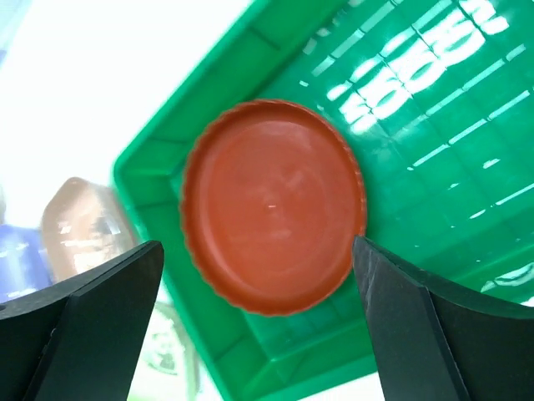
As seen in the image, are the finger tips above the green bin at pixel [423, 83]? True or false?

false

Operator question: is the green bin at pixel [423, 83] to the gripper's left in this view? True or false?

false

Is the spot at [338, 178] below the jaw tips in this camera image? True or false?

false

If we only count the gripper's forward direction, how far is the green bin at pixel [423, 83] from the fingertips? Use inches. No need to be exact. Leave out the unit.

5

